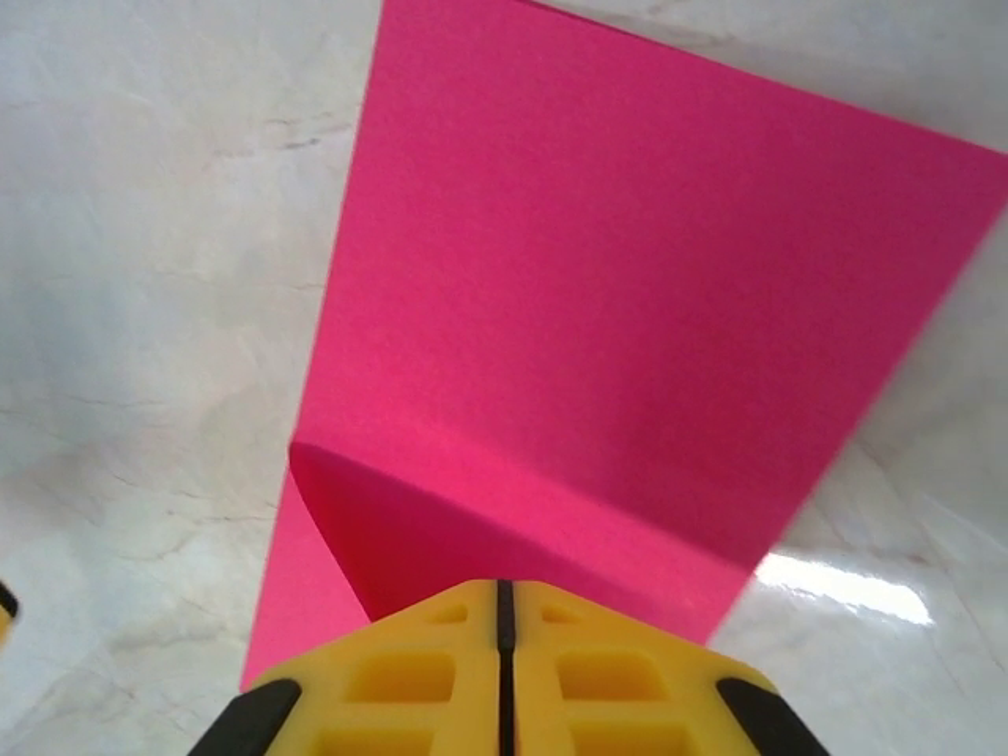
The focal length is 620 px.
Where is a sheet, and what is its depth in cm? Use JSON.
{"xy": [630, 284], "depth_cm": 9.9}
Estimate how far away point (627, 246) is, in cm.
9.8
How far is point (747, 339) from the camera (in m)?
0.094
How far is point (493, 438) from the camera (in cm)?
11.9
